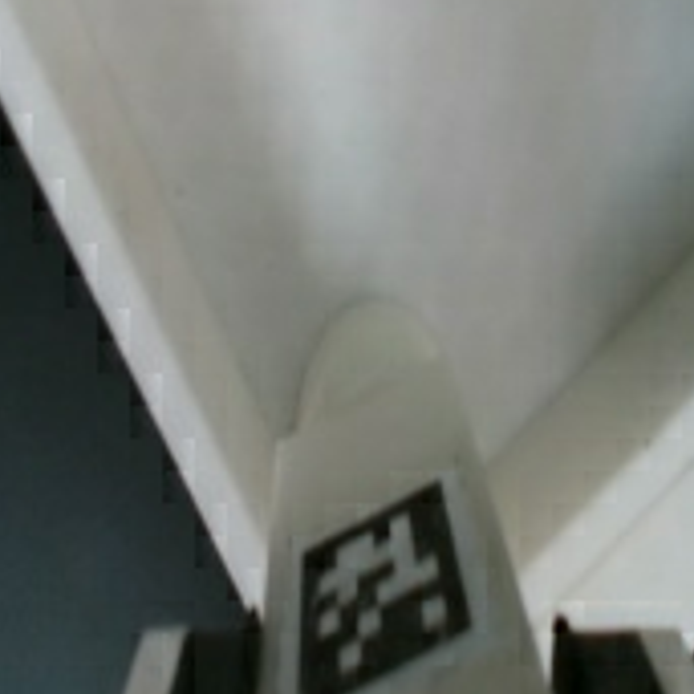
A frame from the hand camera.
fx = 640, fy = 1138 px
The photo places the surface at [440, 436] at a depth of 3.4 in.
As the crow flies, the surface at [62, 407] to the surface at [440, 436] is 3.5 in.
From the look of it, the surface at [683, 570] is 4.6 in from the camera.
